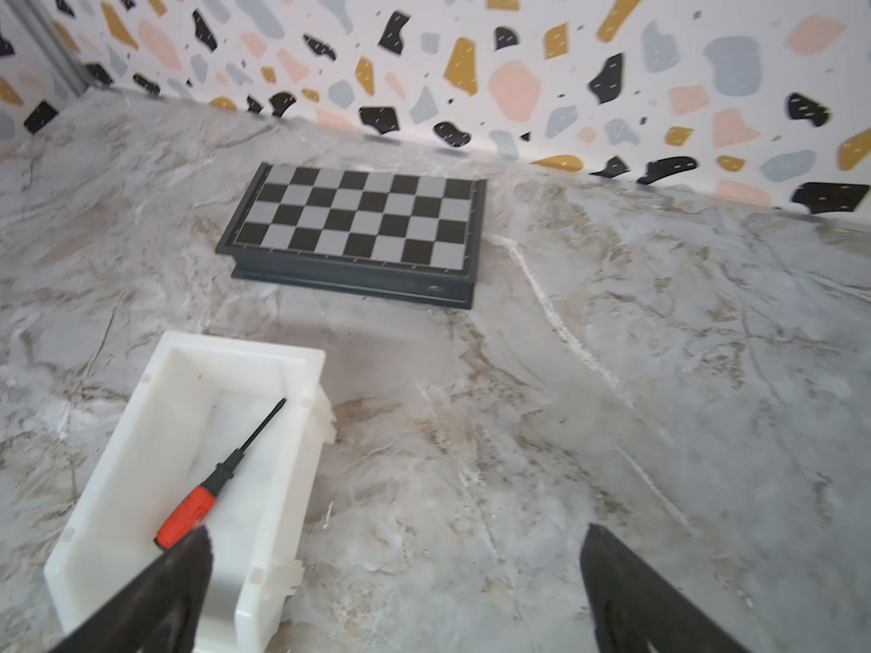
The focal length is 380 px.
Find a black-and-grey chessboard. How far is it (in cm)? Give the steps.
Pixel: (358, 232)
Opposite edges: (232, 217), (478, 244)
Size in the image = sqrt((478 - 232)**2 + (244 - 217)**2) = 247 px
Actual size ~ 24.2 cm
Depth = focal length * actual size / size in the image = 380 * 24.2 / 247 = 37.2 cm
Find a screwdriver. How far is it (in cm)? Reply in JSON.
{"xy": [198, 502], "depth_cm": 26.7}
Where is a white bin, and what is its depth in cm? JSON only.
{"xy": [213, 383], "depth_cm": 31.0}
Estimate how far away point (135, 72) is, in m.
0.580
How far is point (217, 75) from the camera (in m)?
0.536
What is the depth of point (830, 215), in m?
0.392
